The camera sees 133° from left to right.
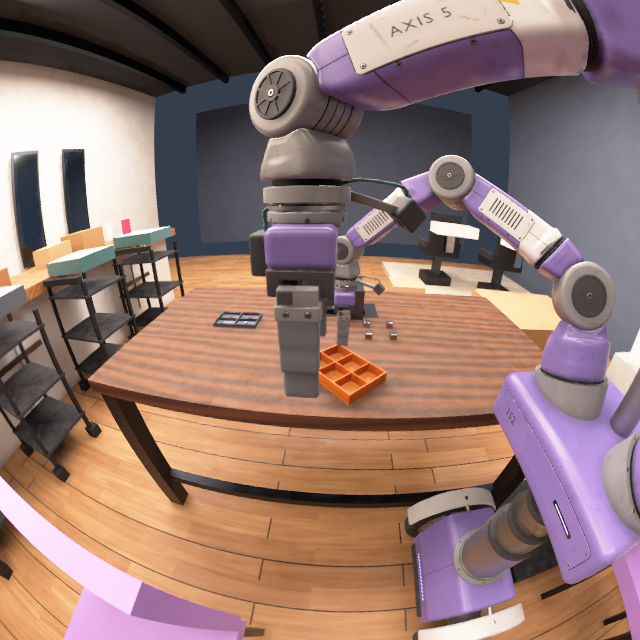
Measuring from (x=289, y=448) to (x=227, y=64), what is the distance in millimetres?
5134

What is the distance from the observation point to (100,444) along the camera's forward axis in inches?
45.85

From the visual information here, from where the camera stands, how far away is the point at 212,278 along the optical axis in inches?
155.64

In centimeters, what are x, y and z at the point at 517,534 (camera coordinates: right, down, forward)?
(40.3, 43.8, 33.7)

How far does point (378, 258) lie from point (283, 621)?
5.182 meters

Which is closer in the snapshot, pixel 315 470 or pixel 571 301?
pixel 571 301

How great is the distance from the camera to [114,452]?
114.2cm

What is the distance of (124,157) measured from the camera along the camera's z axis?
3251mm

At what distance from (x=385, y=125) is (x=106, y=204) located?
6.062 m

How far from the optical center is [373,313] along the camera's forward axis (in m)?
1.045

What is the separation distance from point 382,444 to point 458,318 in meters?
0.781

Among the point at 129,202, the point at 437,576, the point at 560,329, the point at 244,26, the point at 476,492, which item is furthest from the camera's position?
the point at 129,202

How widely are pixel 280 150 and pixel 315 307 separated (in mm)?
115

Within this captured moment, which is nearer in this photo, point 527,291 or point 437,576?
point 437,576

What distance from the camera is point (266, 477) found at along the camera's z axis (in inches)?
45.56

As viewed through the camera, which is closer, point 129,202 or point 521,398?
point 521,398

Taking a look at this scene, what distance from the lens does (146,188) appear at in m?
4.049

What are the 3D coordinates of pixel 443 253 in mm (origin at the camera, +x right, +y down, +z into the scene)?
(1545, -832, 3151)

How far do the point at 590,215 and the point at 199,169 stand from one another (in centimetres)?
807.7

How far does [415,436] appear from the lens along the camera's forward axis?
1.380 metres

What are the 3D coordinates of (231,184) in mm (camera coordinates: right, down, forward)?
(-2258, -3458, 6218)

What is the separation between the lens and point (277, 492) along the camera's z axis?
884 mm

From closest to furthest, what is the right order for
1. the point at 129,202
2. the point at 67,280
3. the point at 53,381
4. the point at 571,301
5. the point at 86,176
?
1. the point at 571,301
2. the point at 53,381
3. the point at 67,280
4. the point at 86,176
5. the point at 129,202
